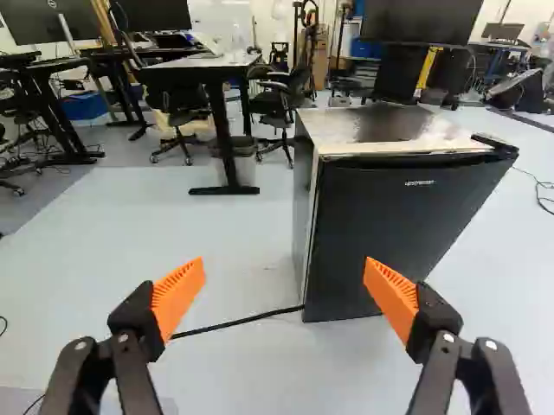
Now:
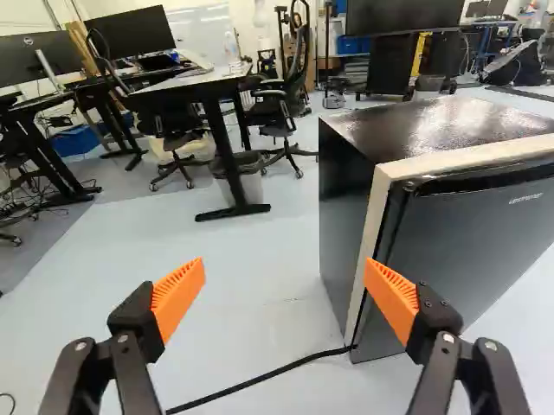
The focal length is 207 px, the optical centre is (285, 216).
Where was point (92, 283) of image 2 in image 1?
[87, 234]
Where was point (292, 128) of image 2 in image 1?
[289, 120]
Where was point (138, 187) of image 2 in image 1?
[139, 157]
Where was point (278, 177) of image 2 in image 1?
[272, 165]
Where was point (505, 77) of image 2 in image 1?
[507, 101]
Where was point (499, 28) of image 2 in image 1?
[511, 53]
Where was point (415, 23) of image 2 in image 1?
[428, 36]
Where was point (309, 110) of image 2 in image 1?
[314, 106]
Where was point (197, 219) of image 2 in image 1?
[190, 193]
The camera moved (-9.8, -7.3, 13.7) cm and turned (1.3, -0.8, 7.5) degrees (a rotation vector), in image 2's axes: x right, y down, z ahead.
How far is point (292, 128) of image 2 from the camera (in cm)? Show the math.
Match in image 1: (289, 120)
Lens distortion: small
With the camera's turn undone = (289, 120) rotated by (-1.3, 0.8, -7.5) degrees = (280, 126)
Shift in x = 280 - 292 = -12 px
Pixels from centre = 280 - 285 = -5 px
Depth = (focal length * move right - pixels from centre * move ahead) / shift = (207 * (-9.8) - (-5) * 13.7) / (-12) = (-2028.6 - (-68.5)) / (-12) = -1960.1 / (-12) = 163.3 cm
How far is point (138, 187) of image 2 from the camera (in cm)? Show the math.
Match in image 1: (139, 157)
Lens distortion: small
With the camera's turn undone = (139, 157) rotated by (-1.3, 0.8, -7.5) degrees = (138, 182)
Shift in y = 182 - 187 = -5 px, too small to triangulate
Estimated depth ≈ 202.3 cm
